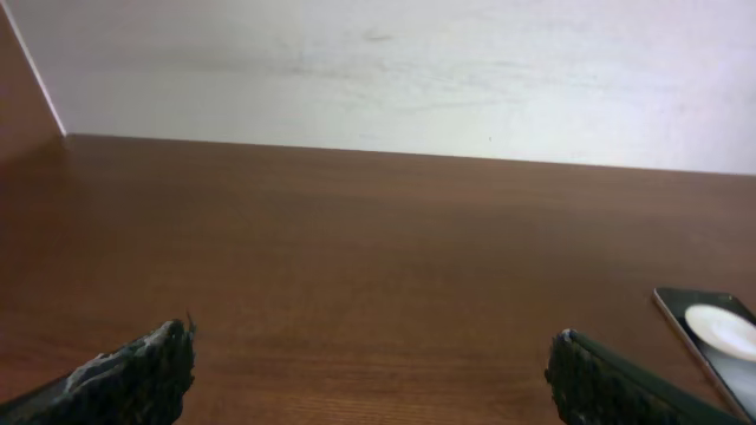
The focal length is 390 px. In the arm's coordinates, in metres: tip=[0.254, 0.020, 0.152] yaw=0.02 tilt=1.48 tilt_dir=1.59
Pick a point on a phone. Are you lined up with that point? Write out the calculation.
Phone: at (730, 370)
Where the gripper would land, going straight down: below the picture
Error right in the picture ≈ 0.265 m
Error up in the picture ≈ 0.118 m
Picture right, in the arm's axes = (cos(yaw), sin(yaw)) = (cos(0.02), sin(0.02)) = (1.000, 0.020)
Picture up, in the arm's axes = (-sin(yaw), cos(yaw)) = (-0.020, 1.000)
Move = error right * picture right + error up * picture up = 0.265 * (1.000, 0.020) + 0.118 * (-0.020, 1.000) = (0.263, 0.123) m
Goal = tip + move = (0.254, 0.020) + (0.263, 0.123) = (0.517, 0.143) m
Distance to move = sqrt(0.263^2 + 0.123^2) = 0.290 m
Lined up (within 0.02 m)? 0.290 >= 0.02, so no
